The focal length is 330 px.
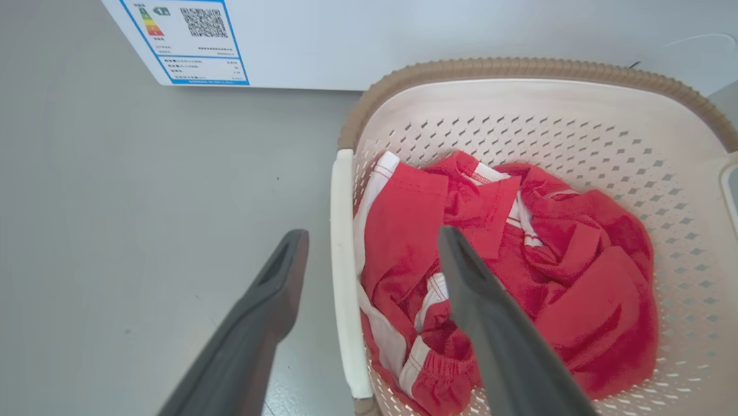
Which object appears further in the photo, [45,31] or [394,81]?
[45,31]

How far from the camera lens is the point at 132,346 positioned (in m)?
0.24

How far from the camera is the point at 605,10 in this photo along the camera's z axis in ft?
0.80

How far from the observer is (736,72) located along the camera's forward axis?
0.31 m

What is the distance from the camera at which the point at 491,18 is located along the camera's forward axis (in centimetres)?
24.9

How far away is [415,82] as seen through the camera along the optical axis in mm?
203

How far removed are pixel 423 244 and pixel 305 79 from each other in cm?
18.4

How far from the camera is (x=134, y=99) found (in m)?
0.30

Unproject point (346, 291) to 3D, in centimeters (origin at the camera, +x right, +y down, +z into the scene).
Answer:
(-0.9, 3.7, 14.7)

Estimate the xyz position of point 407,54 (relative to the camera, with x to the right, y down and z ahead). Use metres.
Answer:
(0.033, -0.130, 0.281)

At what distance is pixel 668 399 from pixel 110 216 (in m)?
0.43

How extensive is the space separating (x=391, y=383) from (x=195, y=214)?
0.671 ft

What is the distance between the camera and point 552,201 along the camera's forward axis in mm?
294

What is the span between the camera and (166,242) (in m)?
0.27

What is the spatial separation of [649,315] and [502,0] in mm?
265

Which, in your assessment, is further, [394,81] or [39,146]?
[39,146]
